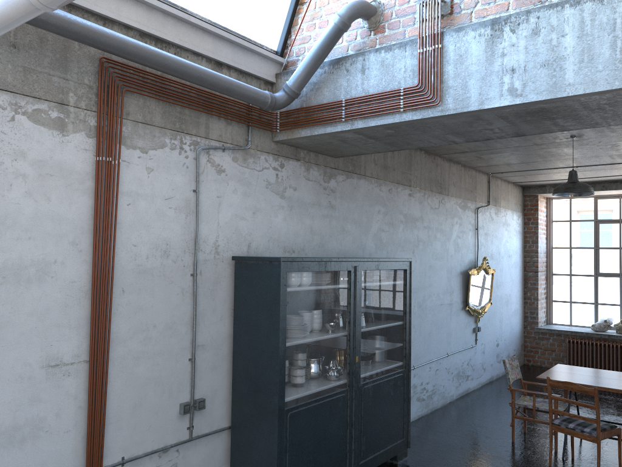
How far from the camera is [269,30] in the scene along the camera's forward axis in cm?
518

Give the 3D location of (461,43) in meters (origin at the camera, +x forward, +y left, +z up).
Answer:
(4.13, -1.16, 1.46)

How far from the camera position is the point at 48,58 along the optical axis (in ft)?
11.6

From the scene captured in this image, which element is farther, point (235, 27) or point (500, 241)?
point (500, 241)

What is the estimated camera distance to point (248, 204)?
16.5ft

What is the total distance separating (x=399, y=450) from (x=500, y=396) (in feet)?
12.0

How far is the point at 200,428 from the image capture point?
4.53m

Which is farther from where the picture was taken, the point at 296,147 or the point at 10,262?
the point at 296,147

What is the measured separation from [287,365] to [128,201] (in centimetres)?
186

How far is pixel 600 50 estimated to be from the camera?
354cm

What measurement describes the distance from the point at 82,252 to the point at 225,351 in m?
1.62

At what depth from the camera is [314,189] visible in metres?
5.83

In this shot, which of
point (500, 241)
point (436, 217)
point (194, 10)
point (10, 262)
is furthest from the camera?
point (500, 241)

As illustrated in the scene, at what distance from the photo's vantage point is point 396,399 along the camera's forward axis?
6035mm

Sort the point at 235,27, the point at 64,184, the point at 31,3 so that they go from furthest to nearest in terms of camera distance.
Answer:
the point at 235,27 > the point at 64,184 > the point at 31,3

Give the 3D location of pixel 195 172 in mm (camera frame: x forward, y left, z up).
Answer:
(4517, 970, 512)

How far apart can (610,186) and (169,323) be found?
9804mm

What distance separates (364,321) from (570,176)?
3.49m

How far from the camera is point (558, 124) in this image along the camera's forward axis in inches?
174

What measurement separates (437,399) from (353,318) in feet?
12.1

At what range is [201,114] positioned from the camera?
4.58 m

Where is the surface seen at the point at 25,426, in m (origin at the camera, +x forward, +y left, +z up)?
(3.40, 1.80, -1.22)

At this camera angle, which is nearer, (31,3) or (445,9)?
(31,3)
